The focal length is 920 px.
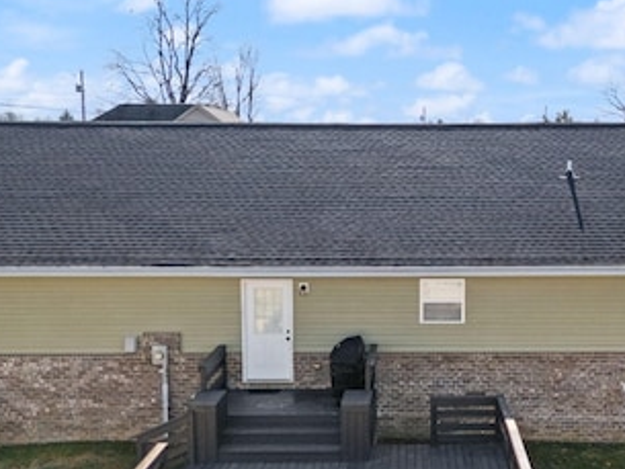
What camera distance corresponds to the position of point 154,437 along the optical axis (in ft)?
39.8

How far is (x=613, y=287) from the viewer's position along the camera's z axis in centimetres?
1318

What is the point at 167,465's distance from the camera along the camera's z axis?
11.5 meters

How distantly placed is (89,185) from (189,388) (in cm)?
405

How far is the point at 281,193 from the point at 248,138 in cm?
227

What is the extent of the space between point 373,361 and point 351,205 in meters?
2.88

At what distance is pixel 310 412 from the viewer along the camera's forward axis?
500 inches

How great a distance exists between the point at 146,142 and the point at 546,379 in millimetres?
8379

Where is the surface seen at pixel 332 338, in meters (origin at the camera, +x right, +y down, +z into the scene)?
(0.31, 1.55, 13.70)

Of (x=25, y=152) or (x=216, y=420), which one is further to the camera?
(x=25, y=152)

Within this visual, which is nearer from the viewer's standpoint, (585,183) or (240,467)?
(240,467)

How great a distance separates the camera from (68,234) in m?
14.5

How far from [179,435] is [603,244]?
22.2 ft

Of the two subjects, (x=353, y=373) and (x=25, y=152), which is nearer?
(x=353, y=373)

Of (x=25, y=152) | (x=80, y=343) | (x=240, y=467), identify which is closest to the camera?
(x=240, y=467)

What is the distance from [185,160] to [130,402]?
4.55m

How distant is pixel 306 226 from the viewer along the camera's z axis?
47.2 ft

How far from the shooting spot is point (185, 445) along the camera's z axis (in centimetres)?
1319

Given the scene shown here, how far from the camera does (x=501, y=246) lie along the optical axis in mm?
13540

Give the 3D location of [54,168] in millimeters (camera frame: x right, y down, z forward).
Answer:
(-4326, -1099, 16346)

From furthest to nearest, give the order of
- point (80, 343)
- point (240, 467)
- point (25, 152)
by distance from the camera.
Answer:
point (25, 152) → point (80, 343) → point (240, 467)

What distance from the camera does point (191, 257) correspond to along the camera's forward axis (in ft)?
45.5

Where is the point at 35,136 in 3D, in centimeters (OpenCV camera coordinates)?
(-492, -175, 1740)
